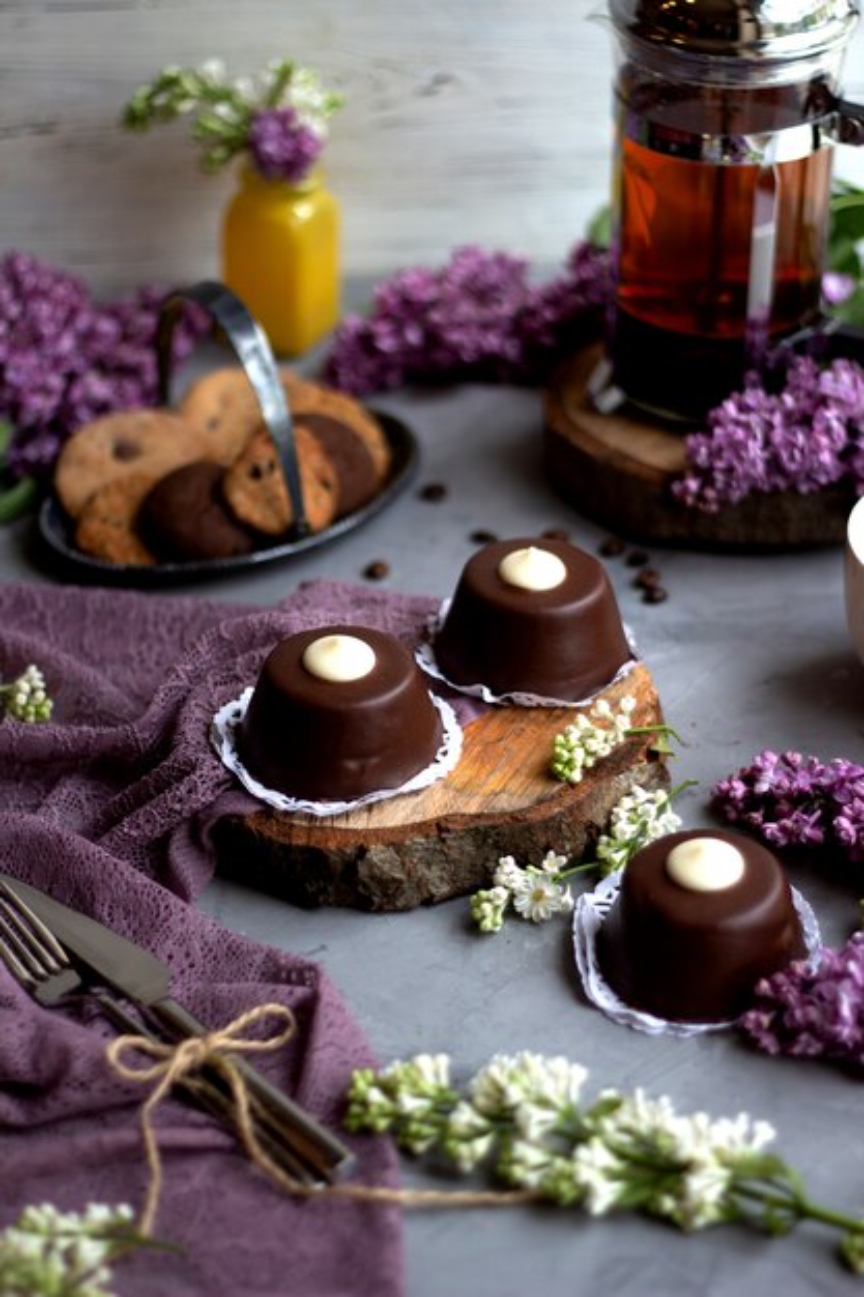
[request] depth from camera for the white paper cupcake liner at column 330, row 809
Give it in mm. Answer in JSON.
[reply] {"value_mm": 987}
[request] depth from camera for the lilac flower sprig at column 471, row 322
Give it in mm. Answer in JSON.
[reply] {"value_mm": 1293}
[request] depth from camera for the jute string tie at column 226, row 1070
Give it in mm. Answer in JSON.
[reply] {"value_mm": 902}
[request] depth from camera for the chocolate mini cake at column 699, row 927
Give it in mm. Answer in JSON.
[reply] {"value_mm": 917}
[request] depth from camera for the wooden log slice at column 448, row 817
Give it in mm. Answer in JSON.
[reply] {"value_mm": 988}
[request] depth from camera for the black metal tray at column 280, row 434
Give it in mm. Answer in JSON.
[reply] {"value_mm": 1146}
